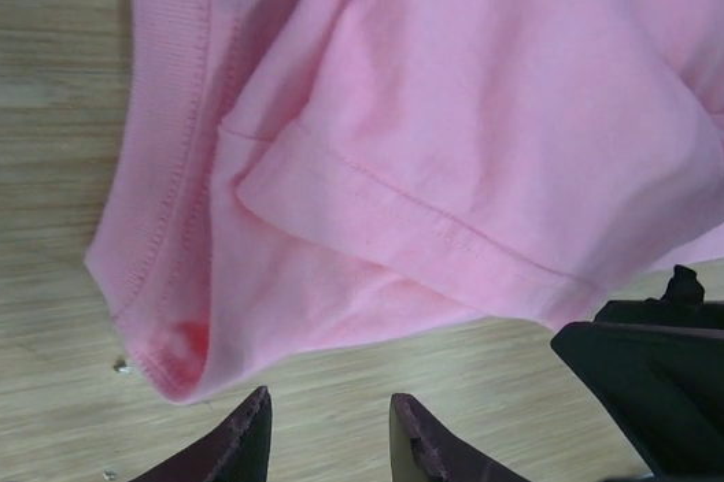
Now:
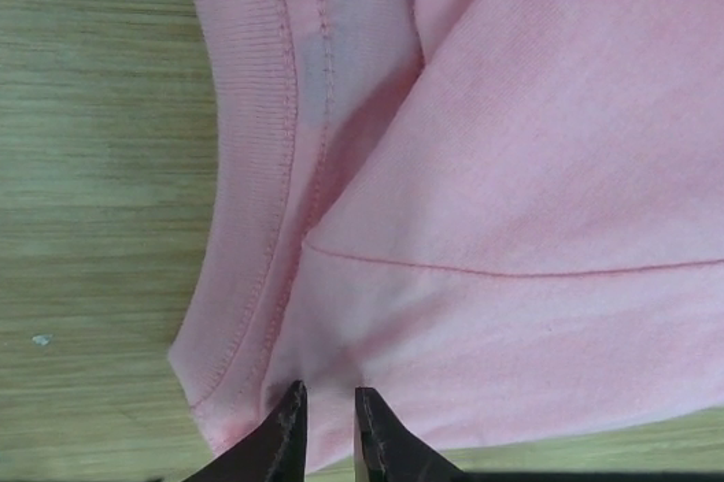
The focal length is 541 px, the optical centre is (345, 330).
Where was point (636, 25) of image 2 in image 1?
out of view
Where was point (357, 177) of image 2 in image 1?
[248, 77]
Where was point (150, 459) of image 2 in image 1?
[54, 397]
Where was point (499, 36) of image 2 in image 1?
out of view
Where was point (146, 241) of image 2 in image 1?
[37, 148]
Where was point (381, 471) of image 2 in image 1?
on the gripper
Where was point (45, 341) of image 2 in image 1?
out of view
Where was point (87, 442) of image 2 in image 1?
out of view
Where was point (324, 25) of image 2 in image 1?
out of view
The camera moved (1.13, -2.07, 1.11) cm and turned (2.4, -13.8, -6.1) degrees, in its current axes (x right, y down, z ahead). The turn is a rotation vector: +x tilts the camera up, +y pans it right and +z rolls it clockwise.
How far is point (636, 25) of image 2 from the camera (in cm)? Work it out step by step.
Same point in image 1: out of view, so can't triangulate
Depth ≈ 9.9 cm
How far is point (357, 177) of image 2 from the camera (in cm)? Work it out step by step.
Same point in image 1: (248, 77)
Lens distortion: small
Without the rotation = (248, 77) rotated by (-2.4, 13.8, 6.1) degrees = (405, 104)
Disparity in y = 104 - 177 = -73 px
Pixels from centre = 104 - 330 = -226 px
Depth = (focal length × move down - pixels from centre × move ahead) / disparity = (541 × (-2.07) - (-226) × 1.11) / (-73) = (-1119.87 - (-250.86)) / (-73) = -869.01 / (-73) = 11.9 cm
